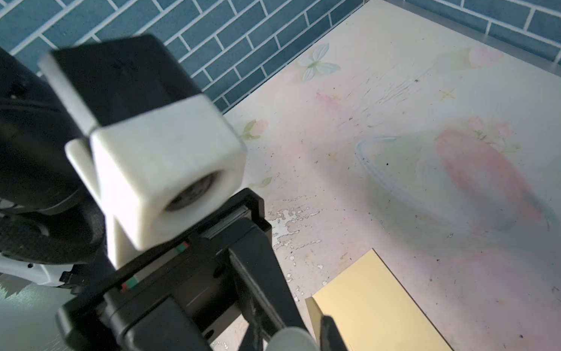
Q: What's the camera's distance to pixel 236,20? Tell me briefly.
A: The camera is 58.5 centimetres from pixel 236,20.
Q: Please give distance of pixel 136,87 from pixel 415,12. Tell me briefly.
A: Roughly 67.7 centimetres in a straight line.
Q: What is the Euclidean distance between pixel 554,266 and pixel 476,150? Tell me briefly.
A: Roughly 16.5 centimetres in a straight line.
